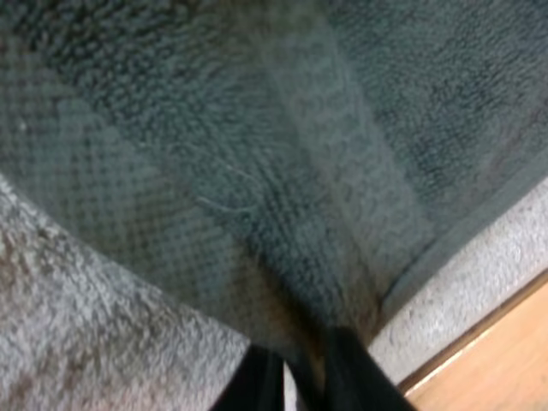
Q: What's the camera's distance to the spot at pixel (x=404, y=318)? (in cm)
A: Somewhere near 13.6 cm.
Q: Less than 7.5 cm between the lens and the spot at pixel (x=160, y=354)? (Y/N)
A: N
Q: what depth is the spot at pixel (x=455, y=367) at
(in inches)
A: 5.9 in or so.
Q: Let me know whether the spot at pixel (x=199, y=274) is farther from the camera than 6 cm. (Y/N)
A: Y
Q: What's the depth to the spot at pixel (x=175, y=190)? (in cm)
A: Maybe 9.7 cm.
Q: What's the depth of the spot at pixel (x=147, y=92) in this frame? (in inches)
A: The spot at pixel (x=147, y=92) sits about 3.5 in away.
